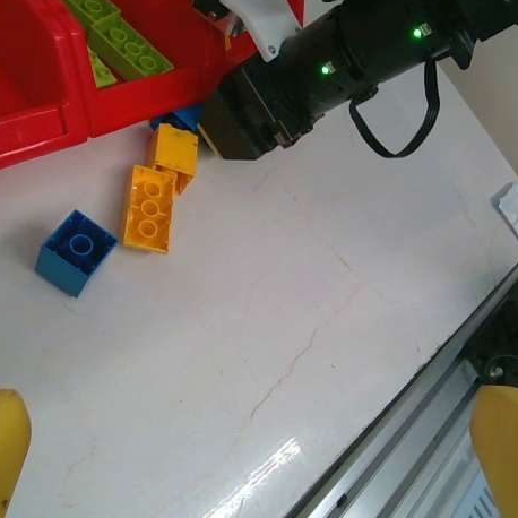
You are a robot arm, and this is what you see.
Going 30 centimeters along the direction the fingers point: short of the blue square @ [78, 247] still? Write 1 for yes and 0 for no.
Answer:
0
What's the lateral misalignment of the blue square @ [78, 247] relative to the jaws? [centimeters] Round it.
Answer:
10 centimeters left
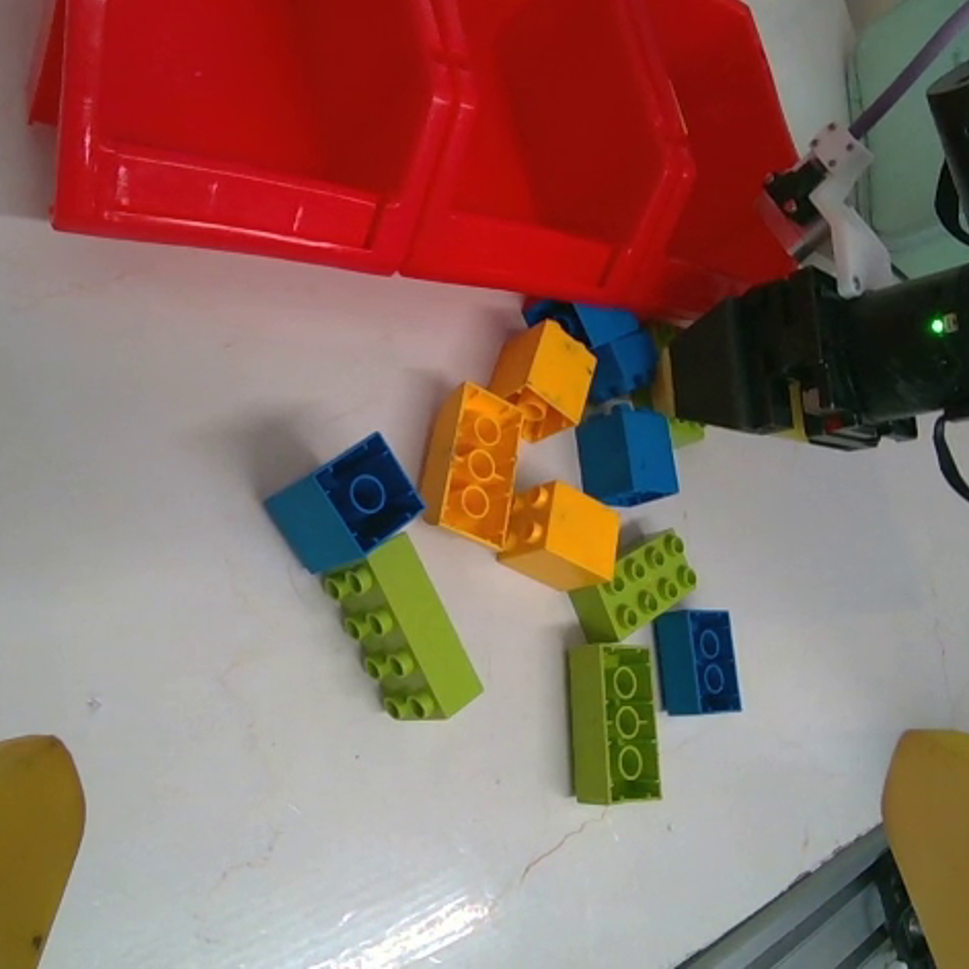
Going 30 centimeters along the direction the fingers point: short of the lime long brick @ [395, 614] still? Write 1 for yes and 0 for no.
Answer:
0
What's the lateral misalignment of the yellow-orange brick @ [563, 532] relative to the jaws? [centimeters] Round it.
Answer:
4 centimeters right
